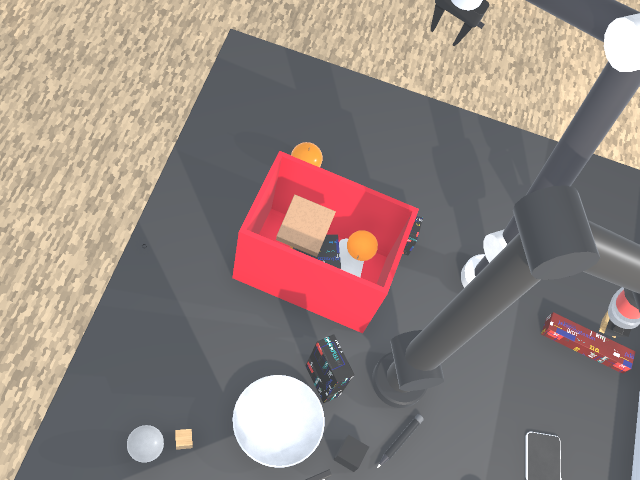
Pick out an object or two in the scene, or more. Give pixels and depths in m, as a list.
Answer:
- bowl (278,421): 1.486 m
- ball (145,443): 1.369 m

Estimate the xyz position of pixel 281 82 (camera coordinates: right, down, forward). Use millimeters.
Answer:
(-94, -386, 1857)

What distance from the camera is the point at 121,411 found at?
1.452 meters

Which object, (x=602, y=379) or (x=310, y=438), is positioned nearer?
(x=310, y=438)

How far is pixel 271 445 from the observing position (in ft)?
4.803

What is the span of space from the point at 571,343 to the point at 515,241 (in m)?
0.727

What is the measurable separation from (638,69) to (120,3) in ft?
7.120

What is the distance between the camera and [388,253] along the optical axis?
1.670 m

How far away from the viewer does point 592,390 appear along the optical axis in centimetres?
162.6

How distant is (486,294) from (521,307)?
24.76 inches

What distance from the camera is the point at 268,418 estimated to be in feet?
4.875

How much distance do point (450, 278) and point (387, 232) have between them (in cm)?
20.4

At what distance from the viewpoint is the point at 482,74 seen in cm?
289.8

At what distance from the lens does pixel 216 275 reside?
1606 mm

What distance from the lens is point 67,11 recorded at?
8.923 feet

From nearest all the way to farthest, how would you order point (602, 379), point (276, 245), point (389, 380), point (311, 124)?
point (276, 245), point (389, 380), point (602, 379), point (311, 124)

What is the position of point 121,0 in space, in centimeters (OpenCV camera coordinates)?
(-72.9, -87.9, 278.1)
